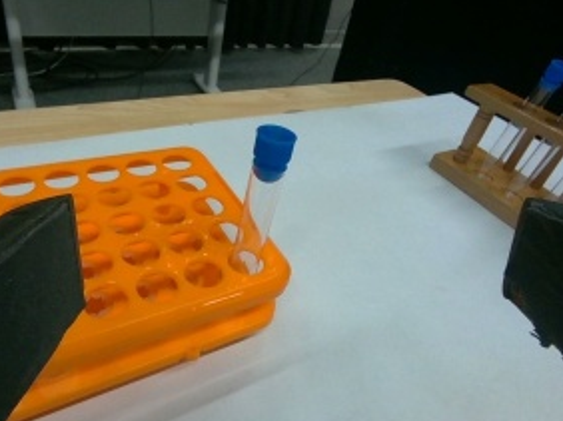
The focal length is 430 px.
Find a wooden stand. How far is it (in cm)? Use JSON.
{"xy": [458, 162], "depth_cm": 40.5}
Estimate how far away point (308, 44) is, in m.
2.659
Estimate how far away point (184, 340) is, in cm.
20.0
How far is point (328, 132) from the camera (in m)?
0.444
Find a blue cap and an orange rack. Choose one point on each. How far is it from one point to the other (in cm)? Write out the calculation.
Blue cap: at (276, 138), depth: about 17.1 cm
Orange rack: at (176, 306), depth: about 18.3 cm
Offset across the image: about 8.1 cm
Depth offset = 18.3 - 17.1 = 1.2 cm
Straight-line distance = sqrt(offset across the image^2 + depth offset^2) = sqrt(8.1^2 + 1.2^2) = 8.2 cm
